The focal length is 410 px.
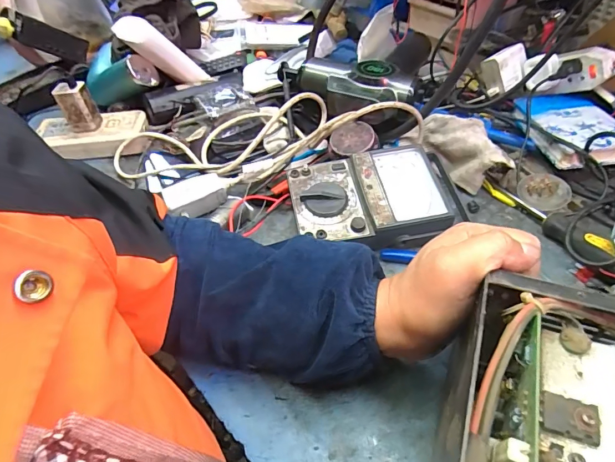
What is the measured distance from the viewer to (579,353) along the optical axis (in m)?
0.222

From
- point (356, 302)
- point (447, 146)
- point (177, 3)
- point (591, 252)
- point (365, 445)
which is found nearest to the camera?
point (356, 302)

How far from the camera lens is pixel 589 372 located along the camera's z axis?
0.705ft

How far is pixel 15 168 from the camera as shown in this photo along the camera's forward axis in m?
0.183

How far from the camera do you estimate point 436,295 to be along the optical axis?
0.247 m

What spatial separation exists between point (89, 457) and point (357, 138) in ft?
1.379

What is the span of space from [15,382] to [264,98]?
0.557m

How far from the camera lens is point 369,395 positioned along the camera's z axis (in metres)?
0.339

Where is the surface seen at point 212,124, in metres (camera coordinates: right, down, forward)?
(-0.136, -0.154, 0.597)

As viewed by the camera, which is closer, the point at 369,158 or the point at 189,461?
the point at 189,461

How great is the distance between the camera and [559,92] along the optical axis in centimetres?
55.7

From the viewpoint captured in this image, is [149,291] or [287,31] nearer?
[149,291]

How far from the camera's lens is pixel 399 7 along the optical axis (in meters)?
0.724

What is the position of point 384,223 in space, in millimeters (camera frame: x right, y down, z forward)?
(80, -8, 414)

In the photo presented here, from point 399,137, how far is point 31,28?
1.959 feet

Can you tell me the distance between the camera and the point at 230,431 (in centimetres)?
32.9

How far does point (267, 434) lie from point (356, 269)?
0.153 m

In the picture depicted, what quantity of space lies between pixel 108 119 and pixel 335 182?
0.364 m

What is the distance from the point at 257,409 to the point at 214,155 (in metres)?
0.353

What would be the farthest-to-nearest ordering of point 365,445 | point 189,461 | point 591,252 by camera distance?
1. point 591,252
2. point 365,445
3. point 189,461

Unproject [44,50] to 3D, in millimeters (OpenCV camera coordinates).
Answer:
(-423, -291, 689)

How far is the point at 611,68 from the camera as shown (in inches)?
19.57

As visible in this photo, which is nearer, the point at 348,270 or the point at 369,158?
the point at 348,270
